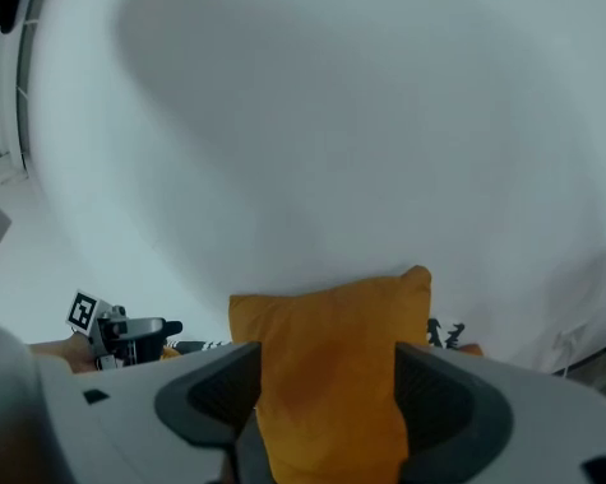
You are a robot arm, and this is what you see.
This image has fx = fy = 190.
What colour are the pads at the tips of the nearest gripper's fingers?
Dark grey or black
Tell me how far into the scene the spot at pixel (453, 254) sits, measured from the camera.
Approx. 20.4 cm
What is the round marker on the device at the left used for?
The black-and-white marker on the device at the left is square, not round, and the photo doesn't show what it is for.
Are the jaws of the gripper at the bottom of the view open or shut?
The gripper's jaws are open, with a clear gap between them.
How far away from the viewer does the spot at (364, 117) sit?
Approx. 17.2 cm
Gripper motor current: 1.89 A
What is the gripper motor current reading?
1.89 A
